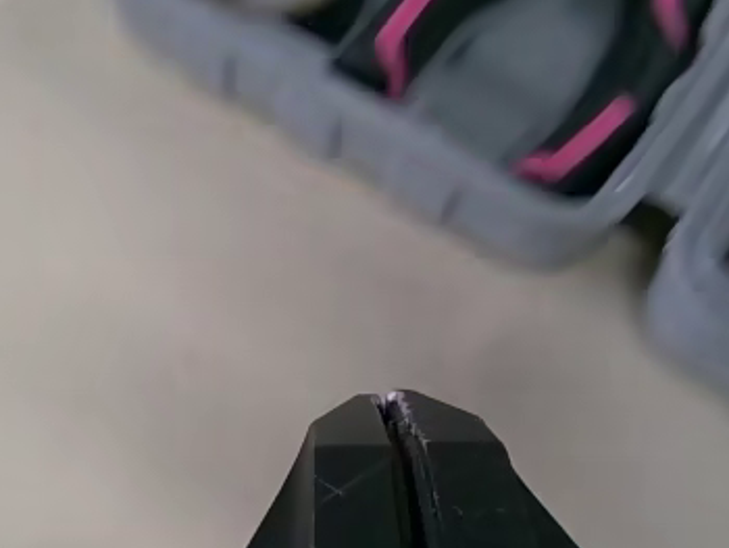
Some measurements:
### camera distance: the point at (51, 399) less than the point at (528, 278)? Write 1 for yes and 0 for no.
1

### Depth of the point at (167, 78) from the viewer?
Maybe 16.7 cm.

### Does the point at (161, 155) or the point at (617, 44) sit farther from the camera?
The point at (617, 44) is deeper.

### Measure the point at (640, 415) to the point at (617, 44), straight line.
Estimated: 8.3 cm.

### The point at (51, 399) from the point at (167, 78), distance?
Estimated: 7.2 cm.

### Depth of the point at (640, 415) from the viewer?
The point at (640, 415) sits about 14.3 cm away.

### Tell me the distance from the viewpoint to the point at (126, 469).
12.4 cm or so.

